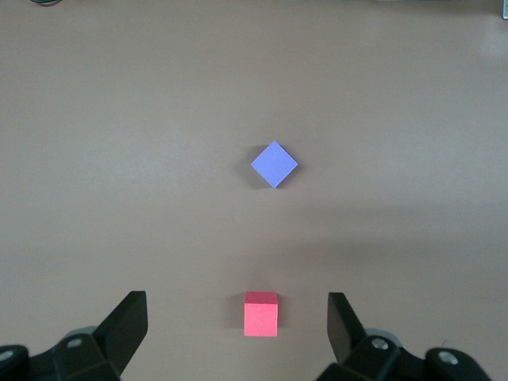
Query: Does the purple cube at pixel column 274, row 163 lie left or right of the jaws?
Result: right
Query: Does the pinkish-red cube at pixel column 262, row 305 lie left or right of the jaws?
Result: right
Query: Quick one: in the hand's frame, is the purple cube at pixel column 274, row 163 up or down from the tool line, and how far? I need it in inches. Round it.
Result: 3 inches up
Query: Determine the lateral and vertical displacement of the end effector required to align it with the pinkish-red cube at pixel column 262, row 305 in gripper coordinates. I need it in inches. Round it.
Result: 1 inch right, then 7 inches down
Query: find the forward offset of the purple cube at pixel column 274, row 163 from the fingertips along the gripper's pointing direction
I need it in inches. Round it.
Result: 15 inches
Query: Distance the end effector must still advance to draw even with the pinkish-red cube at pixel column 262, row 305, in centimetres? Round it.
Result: 38 centimetres
